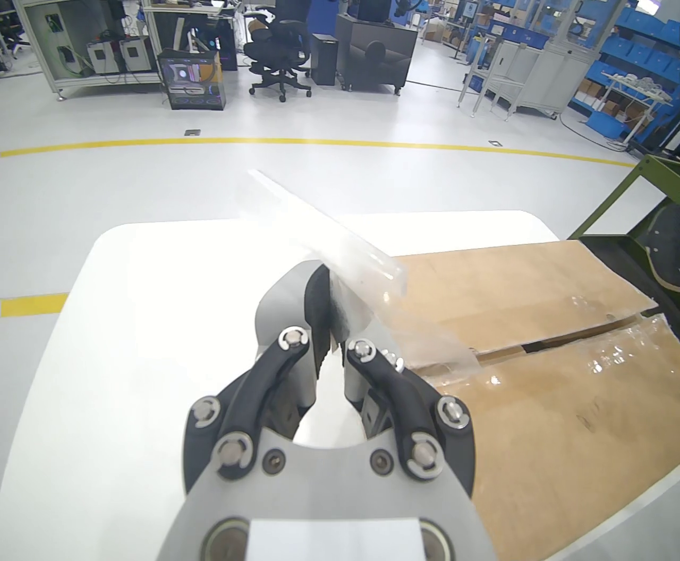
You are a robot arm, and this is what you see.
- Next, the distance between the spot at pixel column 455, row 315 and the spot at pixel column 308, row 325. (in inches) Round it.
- 7 in
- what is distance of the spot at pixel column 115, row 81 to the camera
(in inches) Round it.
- 86 in
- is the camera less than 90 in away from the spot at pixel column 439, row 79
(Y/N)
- N
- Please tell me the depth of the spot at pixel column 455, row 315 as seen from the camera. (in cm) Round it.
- 22 cm
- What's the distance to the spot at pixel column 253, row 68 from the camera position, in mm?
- 2558 mm
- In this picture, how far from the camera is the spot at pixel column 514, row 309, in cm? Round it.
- 23 cm
